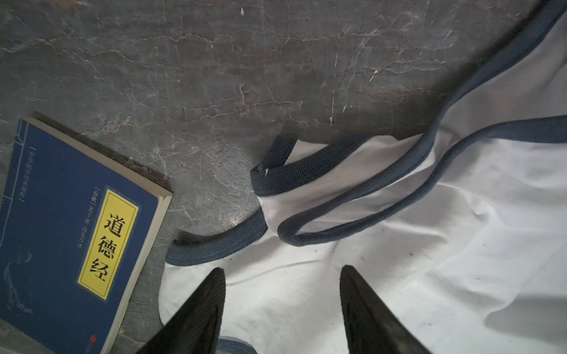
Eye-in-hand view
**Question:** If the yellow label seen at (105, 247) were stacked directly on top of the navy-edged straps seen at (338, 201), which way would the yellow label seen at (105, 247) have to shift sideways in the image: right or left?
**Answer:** right

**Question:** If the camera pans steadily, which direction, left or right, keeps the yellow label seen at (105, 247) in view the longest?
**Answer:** left

